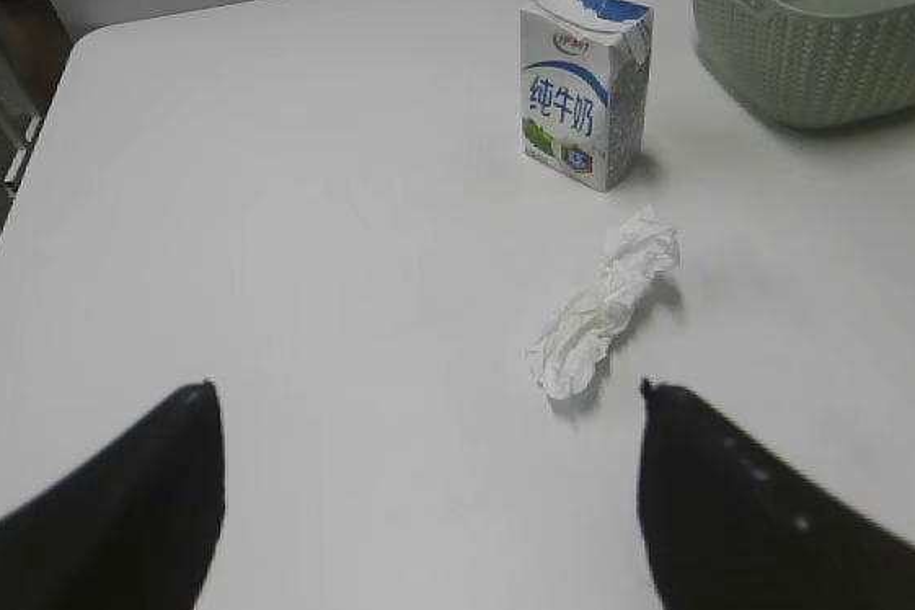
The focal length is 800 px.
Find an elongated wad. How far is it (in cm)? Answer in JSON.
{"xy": [604, 307], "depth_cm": 38.8}
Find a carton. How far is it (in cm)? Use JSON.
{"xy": [586, 95], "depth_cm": 42.7}
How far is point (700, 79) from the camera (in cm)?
52.3
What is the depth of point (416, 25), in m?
0.619
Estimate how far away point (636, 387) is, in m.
0.376
